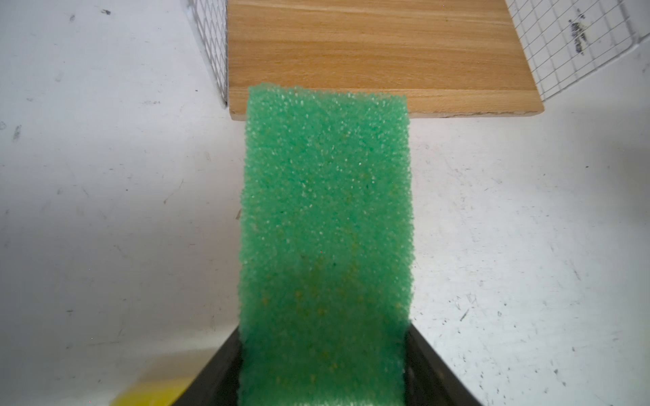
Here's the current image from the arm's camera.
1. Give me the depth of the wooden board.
roughly 216 millimetres
